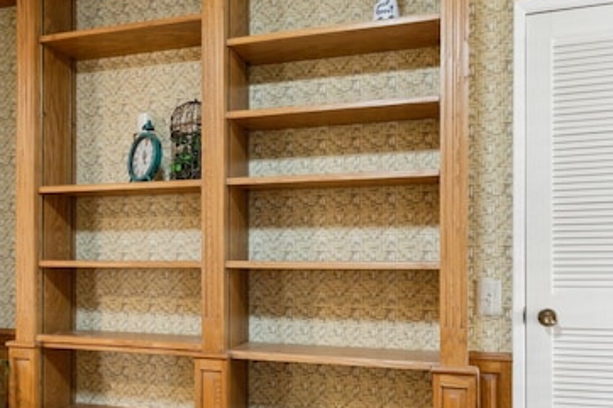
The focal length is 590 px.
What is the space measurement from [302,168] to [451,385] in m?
1.11

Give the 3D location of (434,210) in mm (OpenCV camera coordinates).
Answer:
(527, 34, 2572)

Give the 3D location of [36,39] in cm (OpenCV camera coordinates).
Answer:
(-126, -77, 274)

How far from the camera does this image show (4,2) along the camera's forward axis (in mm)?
3171

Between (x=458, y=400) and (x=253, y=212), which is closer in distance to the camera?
(x=458, y=400)

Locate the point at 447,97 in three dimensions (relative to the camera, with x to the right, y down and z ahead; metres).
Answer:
(0.51, -0.38, 2.31)

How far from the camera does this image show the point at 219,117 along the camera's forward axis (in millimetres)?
2494

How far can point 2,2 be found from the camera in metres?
3.17

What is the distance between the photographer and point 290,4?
110 inches

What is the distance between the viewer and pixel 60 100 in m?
2.90

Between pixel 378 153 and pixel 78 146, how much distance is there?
1527 mm

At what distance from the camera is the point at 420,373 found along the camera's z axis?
8.32 ft

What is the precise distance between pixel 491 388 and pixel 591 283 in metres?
0.56

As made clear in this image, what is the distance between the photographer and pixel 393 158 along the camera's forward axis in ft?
8.63

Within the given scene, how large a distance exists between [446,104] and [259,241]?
3.25 ft

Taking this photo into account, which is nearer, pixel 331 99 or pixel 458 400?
pixel 458 400

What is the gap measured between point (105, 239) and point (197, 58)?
39.4 inches

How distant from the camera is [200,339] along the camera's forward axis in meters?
2.59

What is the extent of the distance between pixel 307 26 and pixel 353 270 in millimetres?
1108

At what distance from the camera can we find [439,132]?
8.22 ft
